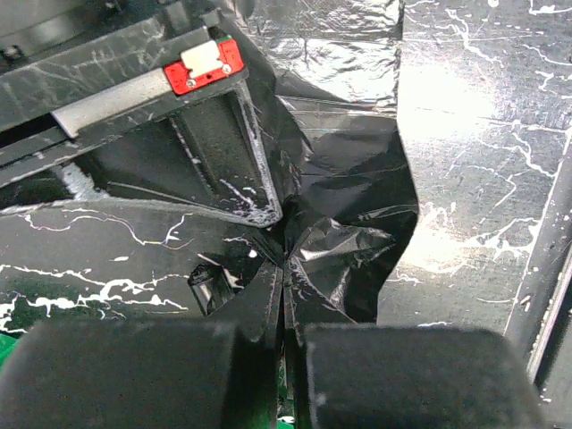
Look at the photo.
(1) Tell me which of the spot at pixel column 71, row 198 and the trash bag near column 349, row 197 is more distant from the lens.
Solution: trash bag near column 349, row 197
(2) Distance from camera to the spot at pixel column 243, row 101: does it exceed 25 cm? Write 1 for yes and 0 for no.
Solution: 0
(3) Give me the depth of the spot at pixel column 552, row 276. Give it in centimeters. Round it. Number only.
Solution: 25
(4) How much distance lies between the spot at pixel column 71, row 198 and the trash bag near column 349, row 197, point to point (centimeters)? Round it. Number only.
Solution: 14
